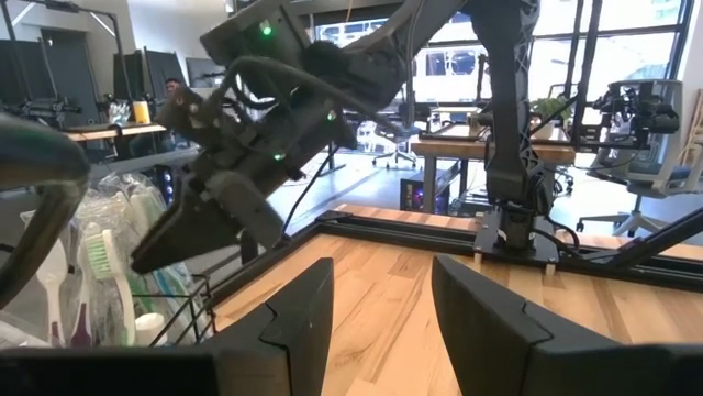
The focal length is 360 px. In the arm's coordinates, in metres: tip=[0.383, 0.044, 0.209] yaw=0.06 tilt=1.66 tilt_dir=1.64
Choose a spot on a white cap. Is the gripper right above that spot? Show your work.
White cap: pixel (149, 322)
Spot straight below the gripper: below the image
Offset right in the image ≈ -0.172 m
Offset up in the image ≈ 0.142 m
Image right, in the arm's axes = (cos(yaw), sin(yaw)) = (cos(0.06), sin(0.06)) = (0.998, 0.060)
Image up, in the arm's axes = (-sin(yaw), cos(yaw)) = (-0.060, 0.998)
Move = offset right × image right + offset up × image up = -0.172 × (0.998, 0.060) + 0.142 × (-0.060, 0.998) = (-0.180, 0.131) m
Target = tip + move = (0.383, 0.044) + (-0.180, 0.131) = (0.203, 0.175) m
Length of the move = √((-0.180)² + 0.131²) = 0.223 m
Lined up (within 0.02 m)? 0.223 ≥ 0.02, so no
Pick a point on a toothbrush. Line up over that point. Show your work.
Toothbrush: pixel (52, 271)
Spot straight below the gripper: below the image
Offset right in the image ≈ -0.192 m
Offset up in the image ≈ 0.091 m
Image right, in the arm's axes = (cos(yaw), sin(yaw)) = (cos(0.06), sin(0.06)) = (0.998, 0.060)
Image up, in the arm's axes = (-sin(yaw), cos(yaw)) = (-0.060, 0.998)
Move = offset right × image right + offset up × image up = -0.192 × (0.998, 0.060) + 0.091 × (-0.060, 0.998) = (-0.197, 0.079) m
Target = tip + move = (0.383, 0.044) + (-0.197, 0.079) = (0.186, 0.123) m
Length of the move = √((-0.197)² + 0.079²) = 0.212 m
Lined up already (within 0.02 m)? 0.212 ≥ 0.02, so no
